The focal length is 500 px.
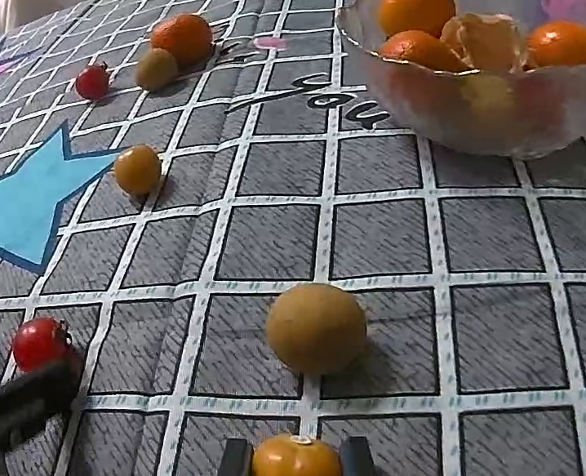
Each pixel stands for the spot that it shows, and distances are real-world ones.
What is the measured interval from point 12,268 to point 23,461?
0.099m

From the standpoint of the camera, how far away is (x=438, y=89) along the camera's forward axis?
165mm

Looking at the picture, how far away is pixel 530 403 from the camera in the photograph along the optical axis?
0.122m

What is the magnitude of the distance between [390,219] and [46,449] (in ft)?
0.466

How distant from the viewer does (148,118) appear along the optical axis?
0.268m

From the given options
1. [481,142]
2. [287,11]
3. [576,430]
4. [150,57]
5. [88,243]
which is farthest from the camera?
[287,11]

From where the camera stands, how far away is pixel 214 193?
0.206 m

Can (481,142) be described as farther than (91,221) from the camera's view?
No

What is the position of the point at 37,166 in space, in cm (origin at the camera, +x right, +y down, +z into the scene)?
(-14.6, -4.7, 26.3)

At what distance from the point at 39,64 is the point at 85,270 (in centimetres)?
31.8

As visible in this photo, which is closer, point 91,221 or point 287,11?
point 91,221

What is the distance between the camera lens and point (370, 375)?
0.452 ft

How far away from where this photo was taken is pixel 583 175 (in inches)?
7.13

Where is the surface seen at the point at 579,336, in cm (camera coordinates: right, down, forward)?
(8.7, 2.7, 13.3)

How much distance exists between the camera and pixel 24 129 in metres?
0.308

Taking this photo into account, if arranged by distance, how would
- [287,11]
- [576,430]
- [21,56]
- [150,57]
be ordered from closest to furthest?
[576,430] → [150,57] → [287,11] → [21,56]

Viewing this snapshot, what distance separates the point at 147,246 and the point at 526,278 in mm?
140

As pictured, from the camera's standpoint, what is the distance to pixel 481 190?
0.599 feet

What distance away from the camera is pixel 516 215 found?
171mm

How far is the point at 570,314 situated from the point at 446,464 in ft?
0.208

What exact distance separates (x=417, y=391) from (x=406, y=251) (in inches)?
2.05

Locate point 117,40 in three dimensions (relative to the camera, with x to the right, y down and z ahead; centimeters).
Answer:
(-14.6, -17.3, 38.6)

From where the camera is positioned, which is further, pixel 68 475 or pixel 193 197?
pixel 193 197
